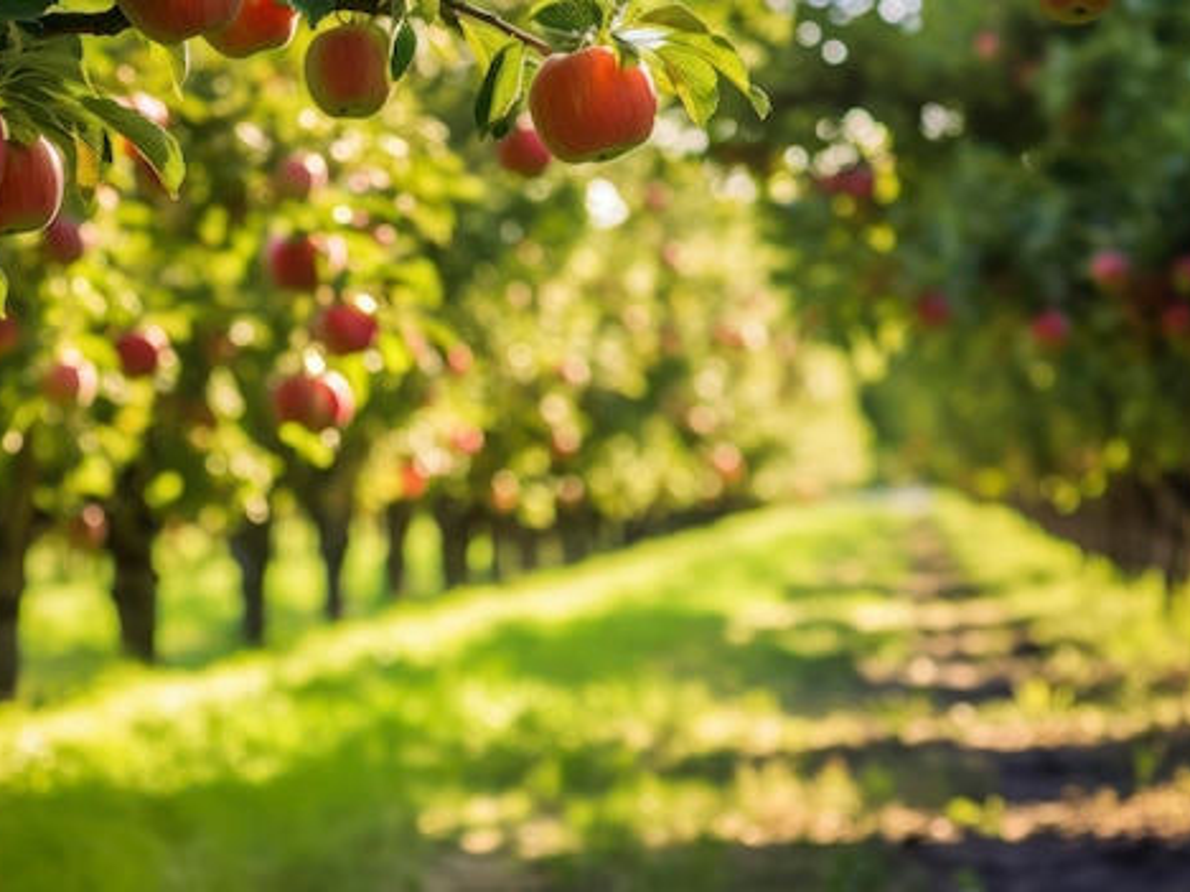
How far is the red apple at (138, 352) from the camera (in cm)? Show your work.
Opposite edges: (114, 346), (169, 346)
Physical size ≈ 18.2 cm
Size in the image = 169 - 114 = 55 px
Focal length ≈ 1690 px
Distance from the camera = focal length × physical size / size in the image = 1690 × 18.2 / 55 = 559.2 cm
